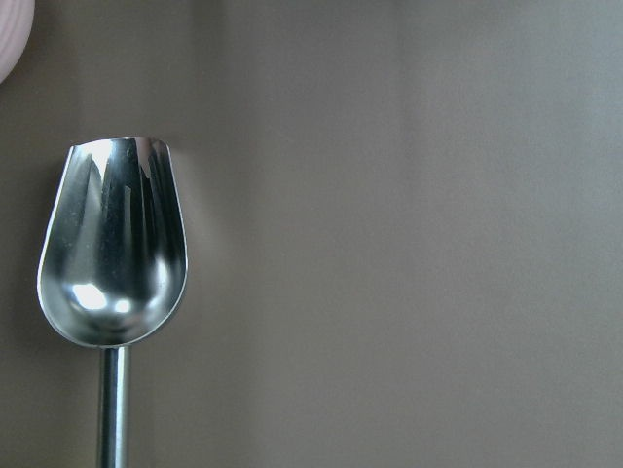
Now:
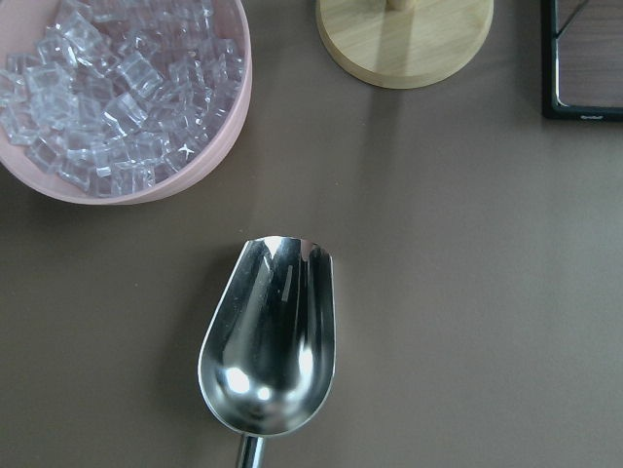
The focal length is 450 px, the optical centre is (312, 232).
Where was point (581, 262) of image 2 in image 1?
[436, 110]
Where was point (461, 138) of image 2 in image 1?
out of view
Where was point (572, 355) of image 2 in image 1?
[438, 206]
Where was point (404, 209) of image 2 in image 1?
[246, 84]
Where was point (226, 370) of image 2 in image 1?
[73, 289]
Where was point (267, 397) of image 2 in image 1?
[126, 309]
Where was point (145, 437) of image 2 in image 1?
[15, 380]
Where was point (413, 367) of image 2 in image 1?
[282, 249]
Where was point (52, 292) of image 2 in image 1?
out of view
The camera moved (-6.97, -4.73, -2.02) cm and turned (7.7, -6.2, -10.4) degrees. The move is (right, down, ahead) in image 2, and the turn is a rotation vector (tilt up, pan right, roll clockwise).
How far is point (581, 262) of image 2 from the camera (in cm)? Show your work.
Same point in image 1: (436, 110)
Lens distortion: small
Without the rotation = (436, 110) rotated by (-7.7, 6.2, 10.4) degrees = (501, 198)
Shift in x = 501 − 581 = -80 px
Pixels from centre = 501 − 312 = 189 px
Depth = (focal length × move right − pixels from centre × move ahead) ÷ shift = (450 × (-6.97) − 189 × (-2.02)) ÷ (-80) = (-3136.5 − (-381.78)) ÷ (-80) = -2754.72 ÷ (-80) = 34.4 cm
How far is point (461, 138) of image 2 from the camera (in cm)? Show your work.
Same point in image 1: out of view, so can't triangulate
Depth ≈ 36.7 cm
